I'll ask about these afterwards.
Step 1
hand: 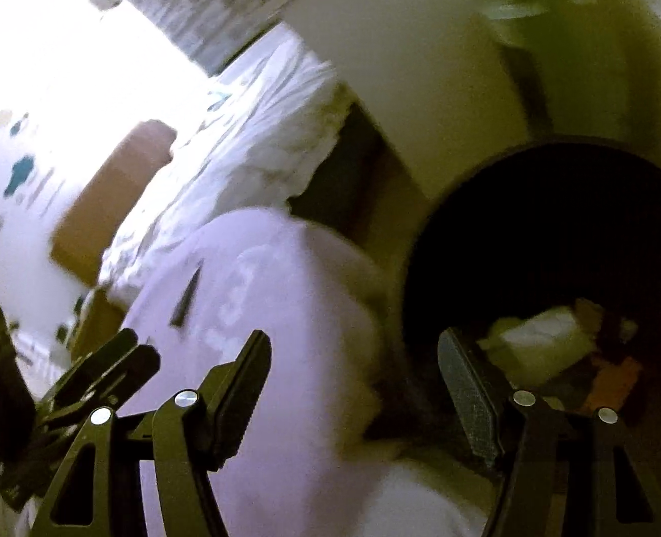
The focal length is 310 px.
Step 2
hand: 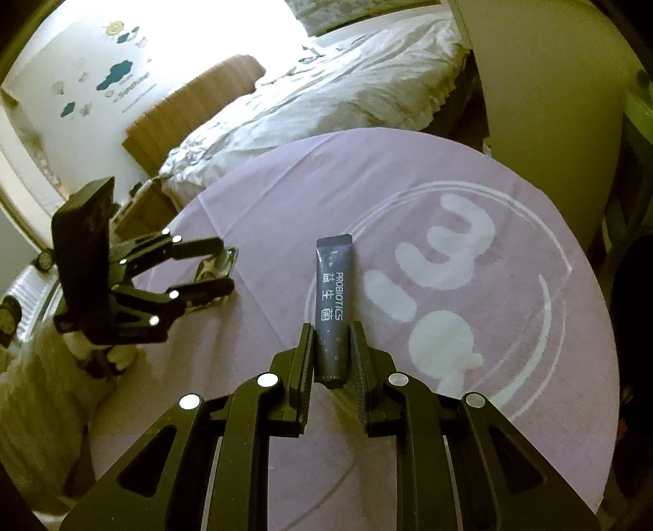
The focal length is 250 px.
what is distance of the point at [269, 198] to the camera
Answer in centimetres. The estimated depth of the point at [269, 198] from the camera is 25.6 cm.
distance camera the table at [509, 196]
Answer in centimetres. The camera depth at the table at [509, 196] is 12.8 cm.
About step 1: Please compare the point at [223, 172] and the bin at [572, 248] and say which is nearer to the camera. When the point at [223, 172] and the bin at [572, 248] are compared by distance to the camera, the closer is the bin at [572, 248].
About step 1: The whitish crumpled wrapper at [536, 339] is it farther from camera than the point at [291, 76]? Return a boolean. False
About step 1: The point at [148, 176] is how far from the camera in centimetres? From the lens, the point at [148, 176] is about 231.1 cm away.
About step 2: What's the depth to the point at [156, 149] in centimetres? Seen from the camera, the point at [156, 149] lies at a depth of 164.6 cm.
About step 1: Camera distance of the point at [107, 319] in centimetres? The depth of the point at [107, 319] is 175.1 cm.
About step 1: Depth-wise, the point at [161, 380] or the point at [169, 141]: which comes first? In the depth comparison of the point at [161, 380] and the point at [169, 141], the closer one is the point at [161, 380].
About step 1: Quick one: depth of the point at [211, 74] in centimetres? The point at [211, 74] is at a depth of 192.9 cm.
